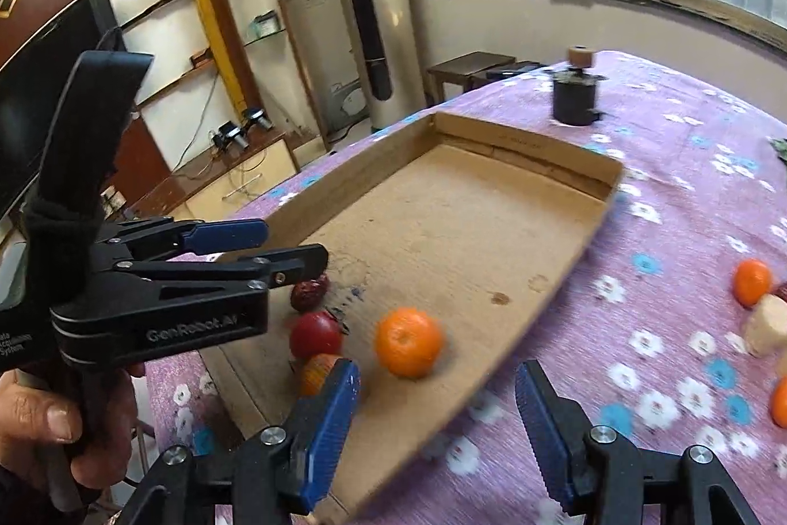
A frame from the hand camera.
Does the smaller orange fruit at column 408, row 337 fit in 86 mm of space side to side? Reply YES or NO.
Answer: YES
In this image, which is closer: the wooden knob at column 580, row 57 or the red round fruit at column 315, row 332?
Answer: Looks like the red round fruit.
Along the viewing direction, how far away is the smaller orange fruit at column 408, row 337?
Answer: The camera is 178 mm from the smaller orange fruit at column 408, row 337.
